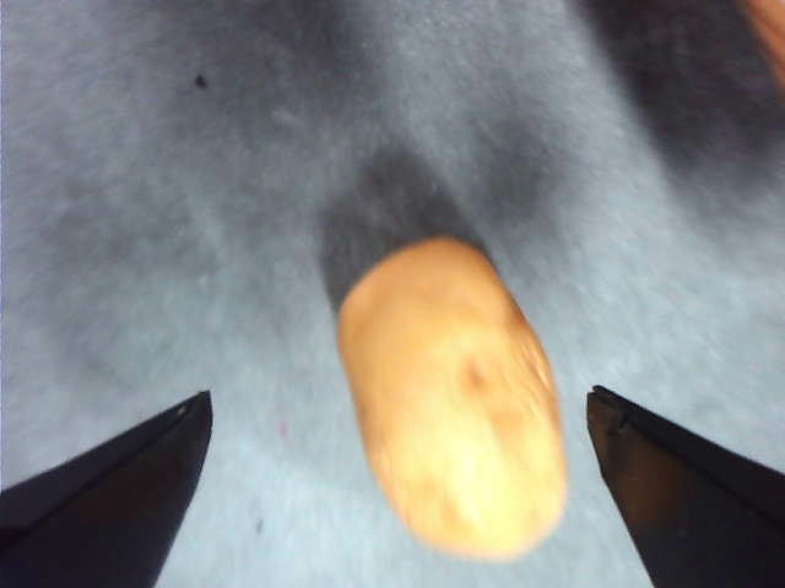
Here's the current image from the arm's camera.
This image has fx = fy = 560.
**Question:** What move do the gripper fingers need, in their own frame, to reach the potato?
**Answer:** right 0.011 m / up 0.008 m / forward 0.006 m

